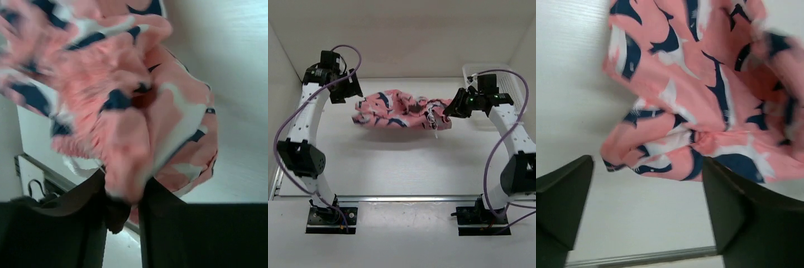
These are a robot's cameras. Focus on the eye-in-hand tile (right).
Relative to the camera, the point at (733, 210) sits at a depth of 89 mm.
Measured in 3D, the distance from the point at (682, 187) to the point at (687, 220) is 91 mm.
In camera coordinates, the point at (716, 256) has a depth of 567 mm.
The distance from the camera to the point at (767, 208) is 63 mm.
The camera sees the point at (687, 18) at a depth of 339 mm.
